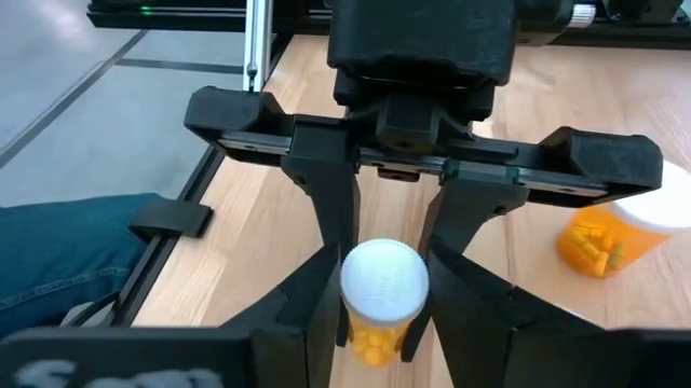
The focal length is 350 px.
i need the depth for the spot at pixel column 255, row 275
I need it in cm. 23.1
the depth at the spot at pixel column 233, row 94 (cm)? 13.8
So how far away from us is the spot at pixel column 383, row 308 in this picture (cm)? 9.8
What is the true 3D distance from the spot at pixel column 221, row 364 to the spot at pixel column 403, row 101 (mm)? 106
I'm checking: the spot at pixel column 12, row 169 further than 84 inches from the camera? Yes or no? no
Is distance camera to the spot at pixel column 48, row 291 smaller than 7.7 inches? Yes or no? no
